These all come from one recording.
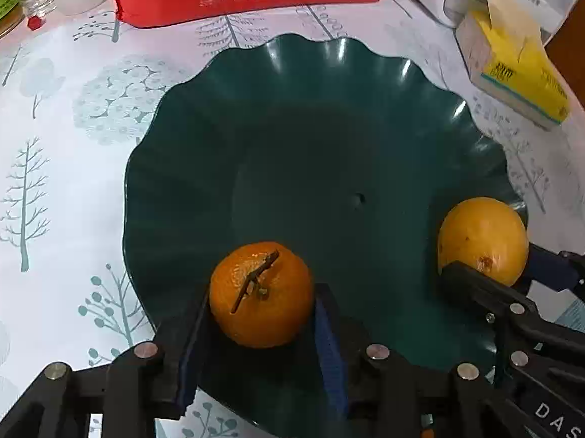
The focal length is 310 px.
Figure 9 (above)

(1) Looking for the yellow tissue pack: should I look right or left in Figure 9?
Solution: right
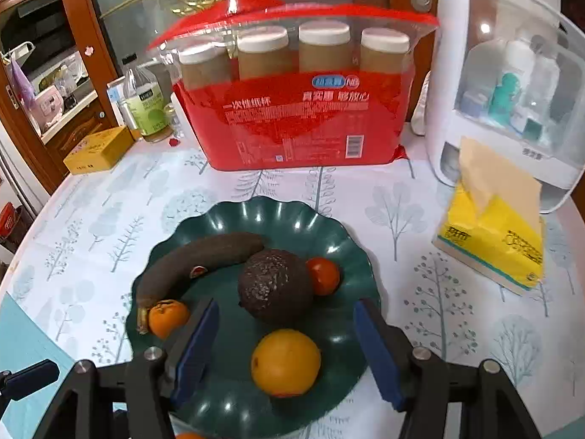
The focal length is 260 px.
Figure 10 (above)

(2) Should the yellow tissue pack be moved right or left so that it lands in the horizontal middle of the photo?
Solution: left
